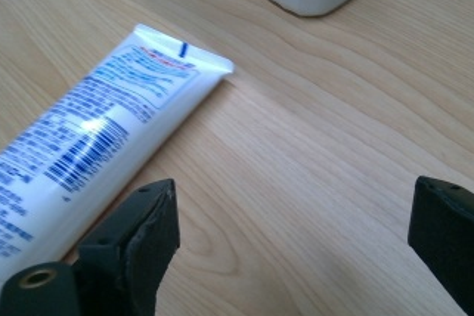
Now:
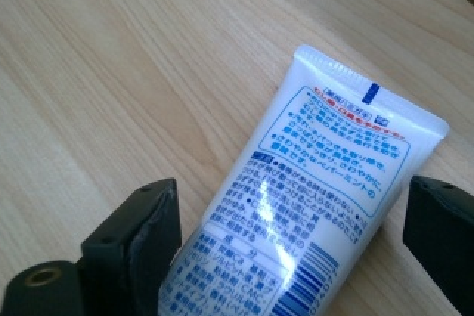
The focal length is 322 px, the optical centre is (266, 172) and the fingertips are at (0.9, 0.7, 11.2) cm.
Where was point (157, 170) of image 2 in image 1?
[28, 109]
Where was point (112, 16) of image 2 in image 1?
[10, 20]
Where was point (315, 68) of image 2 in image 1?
[146, 38]
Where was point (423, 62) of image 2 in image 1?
[230, 34]
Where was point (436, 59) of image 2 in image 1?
[239, 31]
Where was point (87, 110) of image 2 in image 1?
out of view
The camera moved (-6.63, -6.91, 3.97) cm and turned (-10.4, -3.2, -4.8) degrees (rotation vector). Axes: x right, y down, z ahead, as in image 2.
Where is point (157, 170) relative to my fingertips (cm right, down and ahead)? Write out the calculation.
In image 1: (28, 109)
Lens distortion: small
With the camera's turn undone = (28, 109) rotated by (10.4, 3.2, 4.8) degrees = (50, 29)
Shift in y = 29 - 170 = -141 px
Pixels from centre = 29 - 172 = -143 px
Depth = (focal length * move down - pixels from centre * move ahead) / shift = (322 * (-6.91) - (-143) * 3.97) / (-141) = (-2225.02 - (-567.71)) / (-141) = -1657.31 / (-141) = 11.8 cm
Right of the camera = (x - centre x) * depth / focal length = (157 - 266) * 11.8 / 322 = -4.0 cm
Down from the camera = (y - centre y) * depth / focal length = (170 - 172) * 11.8 / 322 = -0.1 cm
Offset = (right, down, depth) - fingertips = (-4.0, -0.1, 11.8) - (0.9, 0.7, 11.2) = (-4.9, -0.8, 0.6) cm
If I closed now, would that point be between the fingertips? maybe
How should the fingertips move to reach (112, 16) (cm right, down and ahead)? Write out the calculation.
In image 1: (10, 20)
Lens distortion: small
With the camera's turn undone = (10, 20) rotated by (10.4, 3.2, 4.8) degrees = (28, -73)
Shift in y = -73 - 16 = -89 px
Pixels from centre = -73 - 172 = -245 px
Depth = (focal length * move down - pixels from centre * move ahead) / shift = (322 * (-6.91) - (-245) * 3.97) / (-89) = (-2225.02 - (-972.65)) / (-89) = -1252.37 / (-89) = 14.1 cm
Right of the camera = (x - centre x) * depth / focal length = (112 - 266) * 14.1 / 322 = -6.7 cm
Down from the camera = (y - centre y) * depth / focal length = (16 - 172) * 14.1 / 322 = -6.8 cm
Offset = (right, down, depth) - fingertips = (-6.7, -6.8, 14.1) - (0.9, 0.7, 11.2) = (-7.6, -7.5, 2.9) cm
If I closed now, would that point be between the fingertips? no
